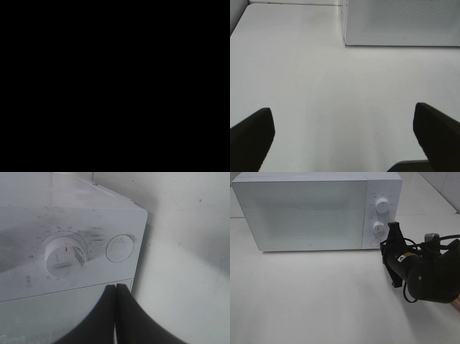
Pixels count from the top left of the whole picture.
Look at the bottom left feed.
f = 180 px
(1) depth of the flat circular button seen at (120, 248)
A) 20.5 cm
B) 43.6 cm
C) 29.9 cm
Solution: A
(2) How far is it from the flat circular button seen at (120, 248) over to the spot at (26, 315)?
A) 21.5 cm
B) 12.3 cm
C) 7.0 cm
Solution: B
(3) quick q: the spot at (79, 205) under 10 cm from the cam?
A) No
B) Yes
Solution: A
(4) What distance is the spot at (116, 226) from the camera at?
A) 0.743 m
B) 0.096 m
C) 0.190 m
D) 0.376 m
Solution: C
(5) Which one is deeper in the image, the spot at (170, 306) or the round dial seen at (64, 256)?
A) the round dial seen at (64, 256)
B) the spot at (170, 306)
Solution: B
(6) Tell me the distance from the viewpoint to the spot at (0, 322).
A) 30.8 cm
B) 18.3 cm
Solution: B
